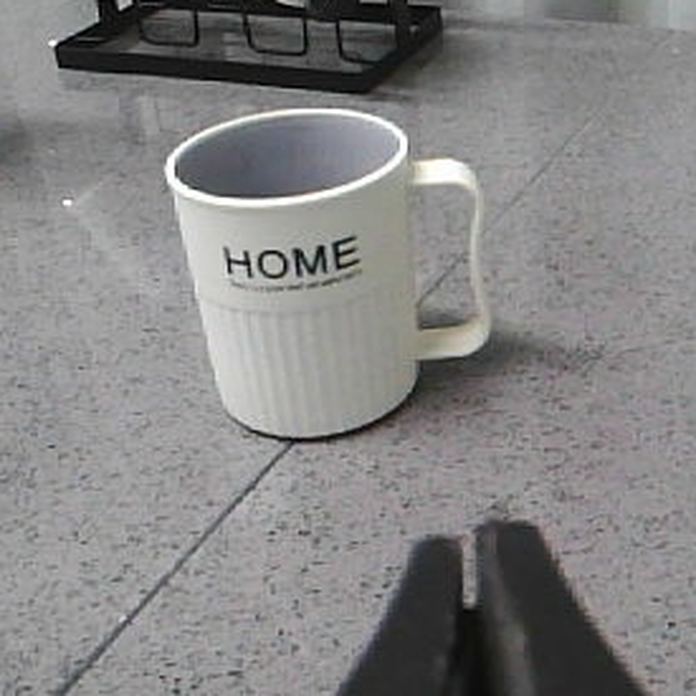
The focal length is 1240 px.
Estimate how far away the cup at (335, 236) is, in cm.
45.0
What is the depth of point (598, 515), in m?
0.41
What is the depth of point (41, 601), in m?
0.39
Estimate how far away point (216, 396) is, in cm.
47.4
